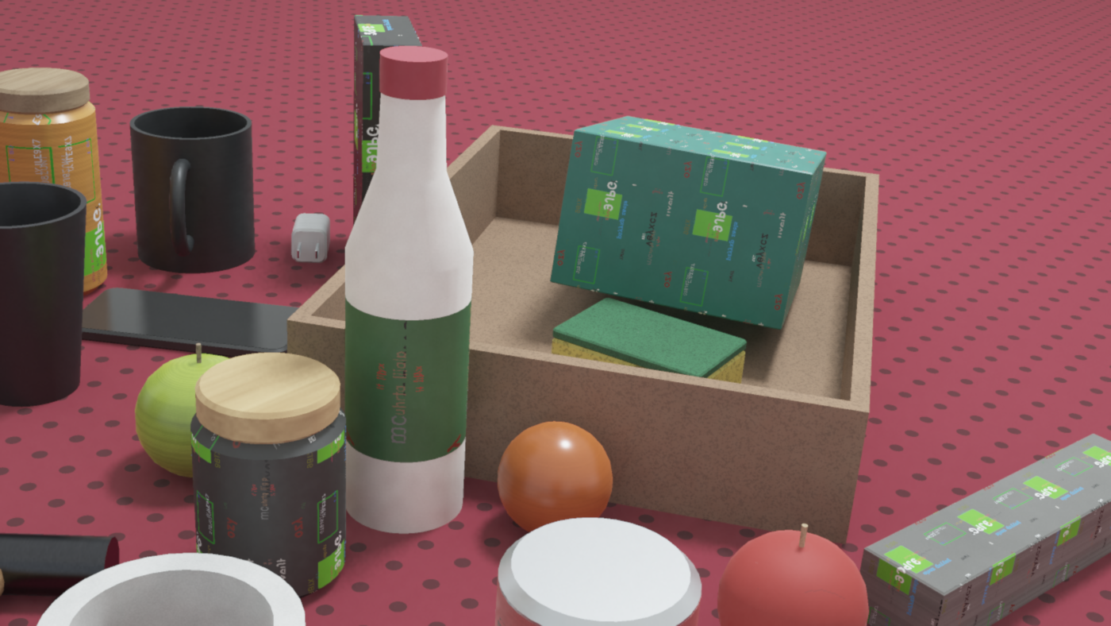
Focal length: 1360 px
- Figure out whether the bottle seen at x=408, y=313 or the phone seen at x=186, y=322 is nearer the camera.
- the bottle
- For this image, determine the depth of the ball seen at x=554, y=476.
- 64.1 centimetres
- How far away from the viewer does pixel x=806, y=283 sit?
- 99.9 centimetres
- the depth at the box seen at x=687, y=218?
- 83.5 centimetres
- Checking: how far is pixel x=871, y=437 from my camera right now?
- 79.1 centimetres
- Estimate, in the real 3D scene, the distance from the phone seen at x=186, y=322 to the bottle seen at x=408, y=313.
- 28.7 centimetres
